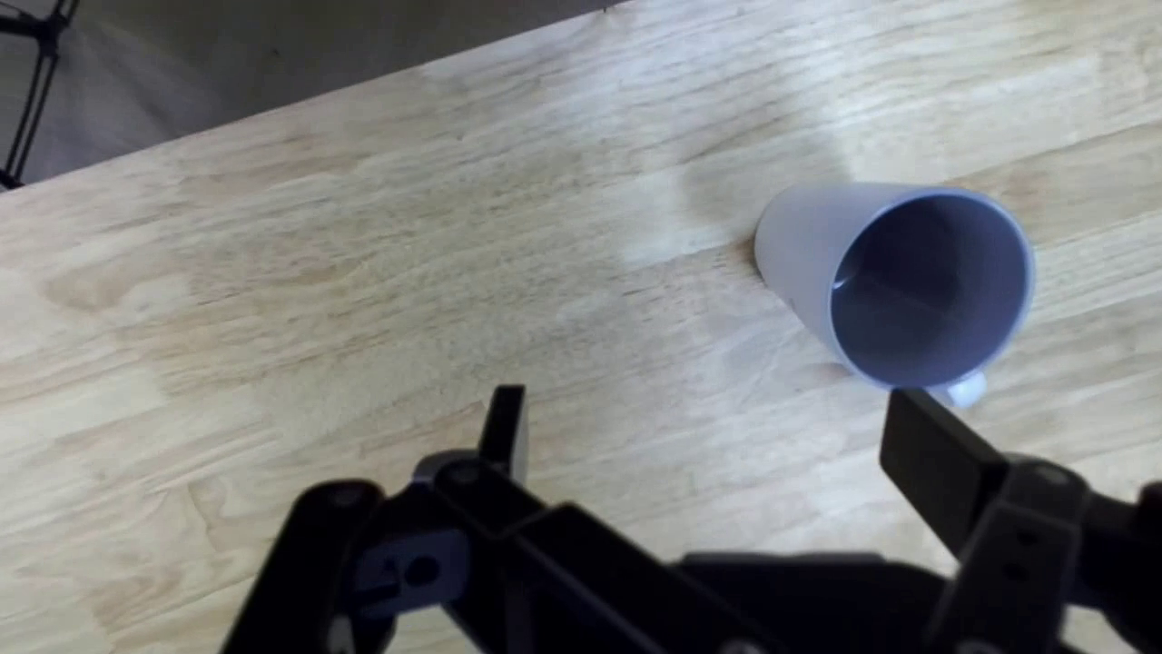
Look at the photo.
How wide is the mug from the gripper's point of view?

About 8 cm.

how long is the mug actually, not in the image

Roughly 13 cm.

